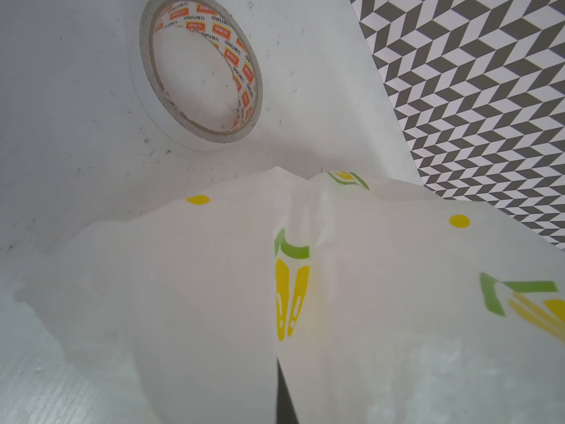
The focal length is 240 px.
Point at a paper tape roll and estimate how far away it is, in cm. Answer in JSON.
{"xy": [202, 16], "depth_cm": 16.7}
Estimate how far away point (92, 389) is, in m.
0.142
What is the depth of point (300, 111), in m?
0.265
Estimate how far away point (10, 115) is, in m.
0.121
